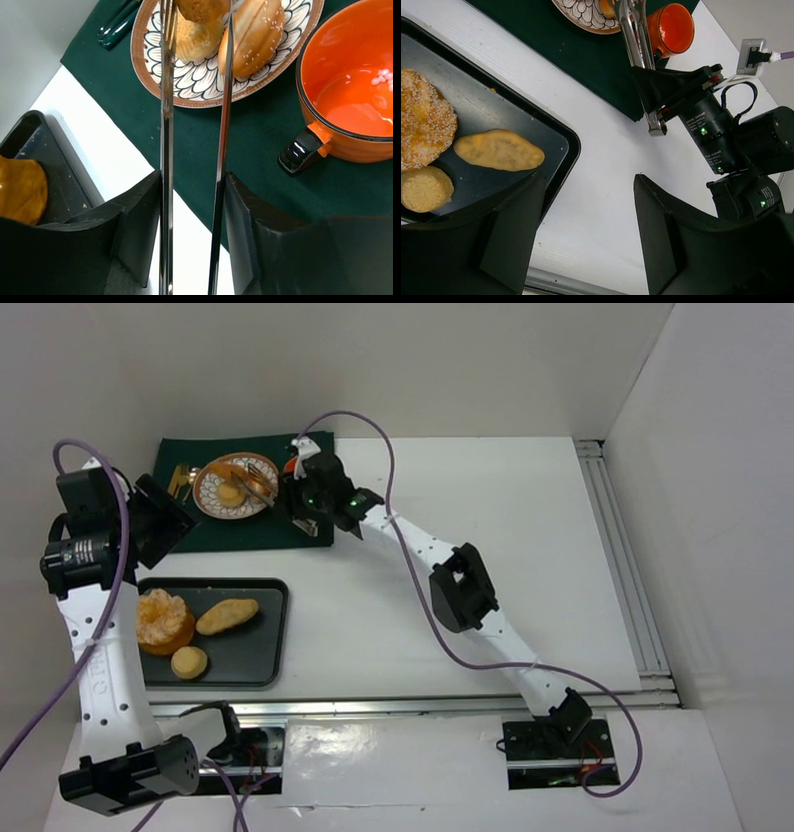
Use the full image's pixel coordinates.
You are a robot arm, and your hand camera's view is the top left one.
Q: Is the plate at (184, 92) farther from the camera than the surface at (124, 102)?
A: No.
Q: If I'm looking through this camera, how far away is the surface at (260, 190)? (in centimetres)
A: The depth is 21.3 centimetres.
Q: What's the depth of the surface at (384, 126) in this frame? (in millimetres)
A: I'd say 184 millimetres.
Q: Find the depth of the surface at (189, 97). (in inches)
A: 9.5 inches, roughly.
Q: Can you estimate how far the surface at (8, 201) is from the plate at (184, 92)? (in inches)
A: 10.2 inches or so.
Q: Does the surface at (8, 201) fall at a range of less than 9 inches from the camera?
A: No.
